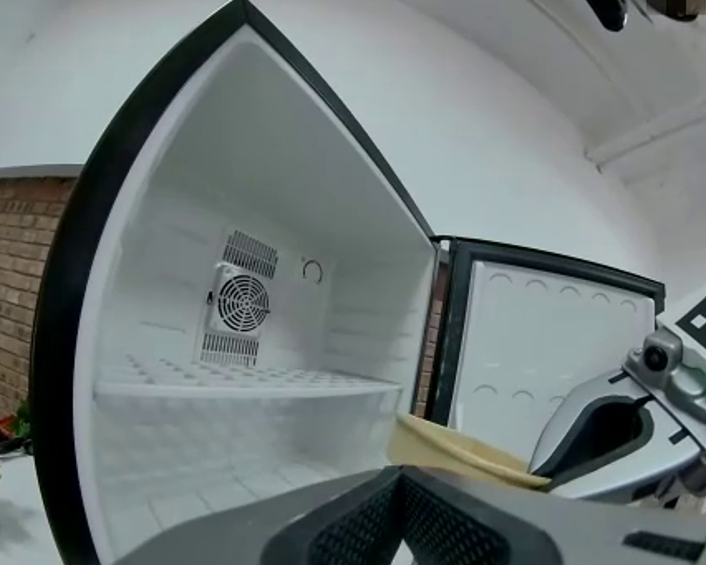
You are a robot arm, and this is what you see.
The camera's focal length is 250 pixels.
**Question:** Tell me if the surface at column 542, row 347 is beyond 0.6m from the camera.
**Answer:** no

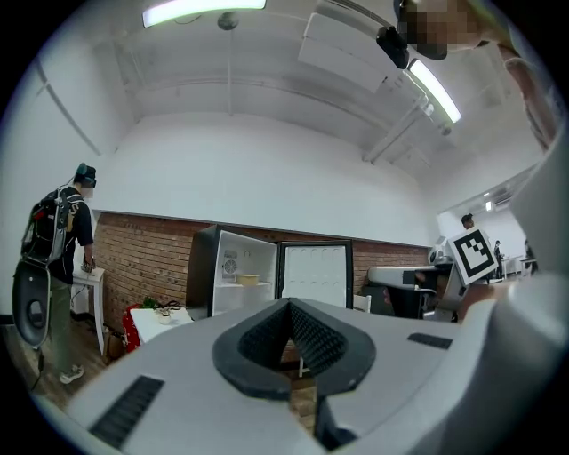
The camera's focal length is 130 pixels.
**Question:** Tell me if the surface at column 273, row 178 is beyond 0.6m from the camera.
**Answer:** yes

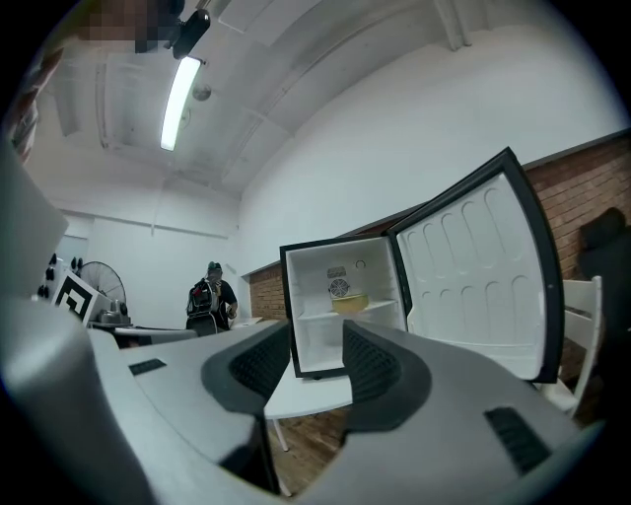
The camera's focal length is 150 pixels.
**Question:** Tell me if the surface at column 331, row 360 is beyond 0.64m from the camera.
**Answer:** no

